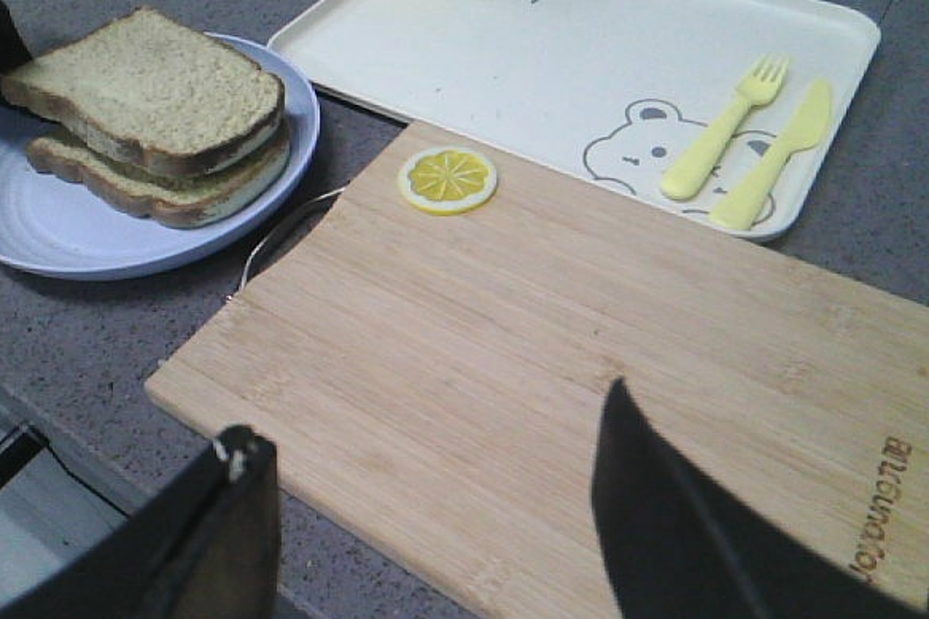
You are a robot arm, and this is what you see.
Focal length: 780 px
What's the lateral misalignment of the bread at column 156, row 96 relative to the jaws, in cm?
=> left 15.8 centimeters
If I wanted my jaws lined up with the plate at column 40, row 223, how far would I slide sideways, in cm?
=> left 23.0 centimeters
Tell the distance of the fingers tips to the wooden cutting board at column 425, row 360. (Unit: cm)
=> 26.3 centimeters
